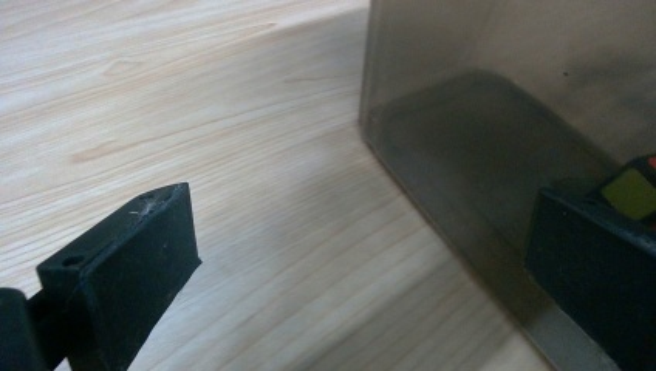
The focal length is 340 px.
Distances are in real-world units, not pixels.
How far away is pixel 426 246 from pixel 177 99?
0.500 feet

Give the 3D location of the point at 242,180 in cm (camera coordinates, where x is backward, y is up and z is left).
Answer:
(-16.1, 0.2, 4.0)

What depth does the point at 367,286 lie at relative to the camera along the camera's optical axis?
0.14m

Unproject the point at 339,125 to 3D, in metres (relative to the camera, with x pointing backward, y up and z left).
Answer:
(-0.186, 0.033, -0.007)

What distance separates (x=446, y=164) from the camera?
12.4 centimetres

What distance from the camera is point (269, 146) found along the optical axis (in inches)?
6.83

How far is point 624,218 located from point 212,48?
0.22 metres

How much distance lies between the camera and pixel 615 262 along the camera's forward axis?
66mm

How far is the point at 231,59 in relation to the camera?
209 millimetres

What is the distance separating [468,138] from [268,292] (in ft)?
0.31

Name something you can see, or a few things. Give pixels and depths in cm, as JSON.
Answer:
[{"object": "translucent box wall", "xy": [497, 93], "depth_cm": 9.1}]

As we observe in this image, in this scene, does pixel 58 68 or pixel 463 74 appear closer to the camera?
pixel 463 74

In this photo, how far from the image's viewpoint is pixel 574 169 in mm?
82

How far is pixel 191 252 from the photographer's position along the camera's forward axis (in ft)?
0.29

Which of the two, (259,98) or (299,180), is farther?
(259,98)

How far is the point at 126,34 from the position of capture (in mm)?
213

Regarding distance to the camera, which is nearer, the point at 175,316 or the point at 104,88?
the point at 175,316

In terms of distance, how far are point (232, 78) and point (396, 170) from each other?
112 mm
